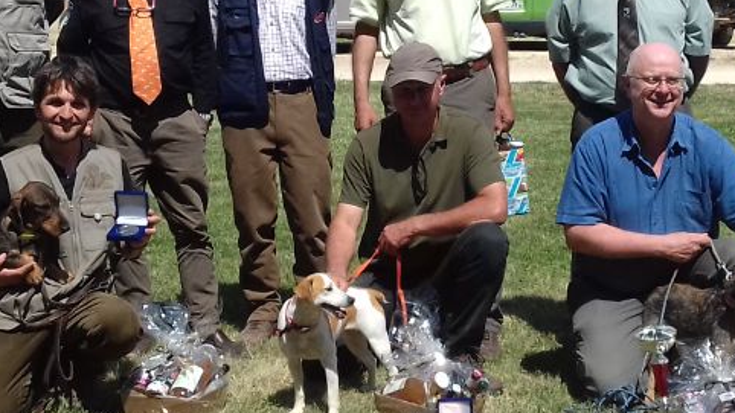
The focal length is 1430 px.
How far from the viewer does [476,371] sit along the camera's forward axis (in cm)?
515

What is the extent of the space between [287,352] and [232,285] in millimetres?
2210

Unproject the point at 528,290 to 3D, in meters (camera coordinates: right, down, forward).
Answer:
(0.78, 0.41, 6.97)

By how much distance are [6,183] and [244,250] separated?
4.52ft

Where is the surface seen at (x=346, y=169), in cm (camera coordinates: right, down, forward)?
(-8, -14, 539)

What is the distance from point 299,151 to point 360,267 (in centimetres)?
73

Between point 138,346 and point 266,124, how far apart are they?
1085 millimetres

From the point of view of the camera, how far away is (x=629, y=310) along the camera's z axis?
5.30 meters

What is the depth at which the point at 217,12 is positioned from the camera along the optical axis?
5.82 meters

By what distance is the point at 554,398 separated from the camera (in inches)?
207

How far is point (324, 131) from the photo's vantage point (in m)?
6.01

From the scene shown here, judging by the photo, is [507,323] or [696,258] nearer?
[696,258]

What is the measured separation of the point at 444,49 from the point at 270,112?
2.50ft

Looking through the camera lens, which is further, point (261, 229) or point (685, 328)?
point (261, 229)

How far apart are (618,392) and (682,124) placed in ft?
3.29

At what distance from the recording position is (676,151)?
17.1ft

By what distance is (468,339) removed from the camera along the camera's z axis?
18.0ft

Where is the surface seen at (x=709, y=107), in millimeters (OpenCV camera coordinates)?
(3205, -929, 13358)

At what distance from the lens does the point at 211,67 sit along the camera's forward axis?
574cm

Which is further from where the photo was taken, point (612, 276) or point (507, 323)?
point (507, 323)

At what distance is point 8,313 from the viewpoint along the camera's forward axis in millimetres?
4948
